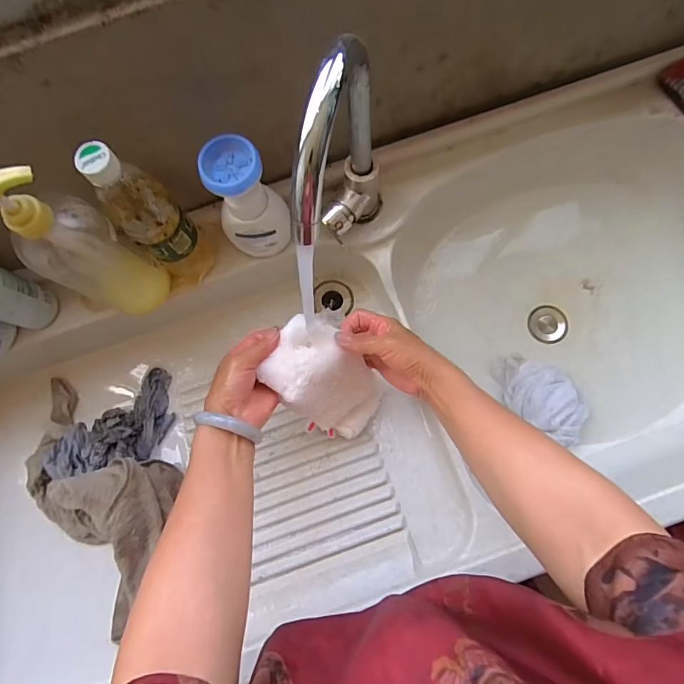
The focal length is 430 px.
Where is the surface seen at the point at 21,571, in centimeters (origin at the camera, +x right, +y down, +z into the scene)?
(-45.7, 32.7, 61.8)

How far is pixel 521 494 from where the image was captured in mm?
365

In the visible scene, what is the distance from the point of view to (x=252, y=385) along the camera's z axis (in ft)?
1.490

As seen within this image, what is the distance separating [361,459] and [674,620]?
40.3cm

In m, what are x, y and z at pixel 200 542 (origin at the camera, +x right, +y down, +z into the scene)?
(-0.114, 0.162, 0.349)

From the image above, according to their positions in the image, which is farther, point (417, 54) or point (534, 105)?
point (534, 105)

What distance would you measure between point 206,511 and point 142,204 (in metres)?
0.299

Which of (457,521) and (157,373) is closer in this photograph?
(457,521)

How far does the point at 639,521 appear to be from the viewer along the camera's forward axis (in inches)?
12.29

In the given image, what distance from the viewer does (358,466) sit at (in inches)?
23.70

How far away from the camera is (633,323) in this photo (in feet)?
2.396

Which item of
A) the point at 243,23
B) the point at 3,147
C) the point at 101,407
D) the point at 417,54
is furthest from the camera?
the point at 101,407

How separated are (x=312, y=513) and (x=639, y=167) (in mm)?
716

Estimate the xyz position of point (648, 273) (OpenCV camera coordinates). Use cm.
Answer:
(51.7, -11.6, 73.1)

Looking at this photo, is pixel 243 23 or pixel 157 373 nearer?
pixel 243 23

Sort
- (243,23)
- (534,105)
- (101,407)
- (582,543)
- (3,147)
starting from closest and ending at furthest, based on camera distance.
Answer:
(582,543) → (243,23) → (3,147) → (534,105) → (101,407)

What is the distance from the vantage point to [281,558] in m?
0.568

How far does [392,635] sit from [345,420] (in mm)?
298

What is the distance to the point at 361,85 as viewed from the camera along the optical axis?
0.380m

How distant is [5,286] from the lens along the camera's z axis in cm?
51.3

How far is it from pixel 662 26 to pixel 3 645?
1.194m

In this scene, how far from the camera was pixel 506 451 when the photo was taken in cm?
37.9

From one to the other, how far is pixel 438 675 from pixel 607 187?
73.6 cm
